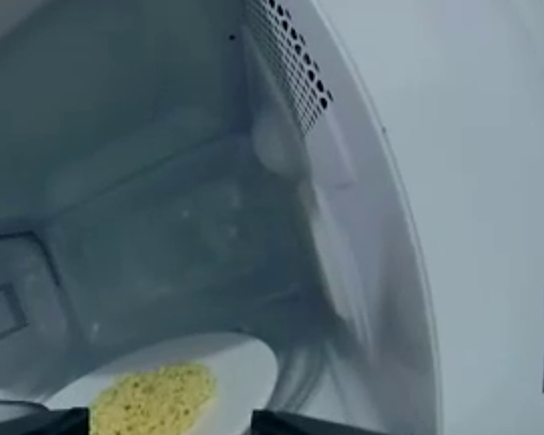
- Please tell me the depth of the point at (119,247) as seen from the camera. (in inches) Number only.
= 12.6
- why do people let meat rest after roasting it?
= resting helps the meat hold on to its juices when you cut it.
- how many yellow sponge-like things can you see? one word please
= one
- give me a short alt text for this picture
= yellow item inside a white appliance
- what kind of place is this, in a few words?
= inside a white appliance, probably a microwave
- How much distance separates the camera from the point at (320,225) (inches)? Number only.
= 4.9
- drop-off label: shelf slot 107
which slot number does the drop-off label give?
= slot 107
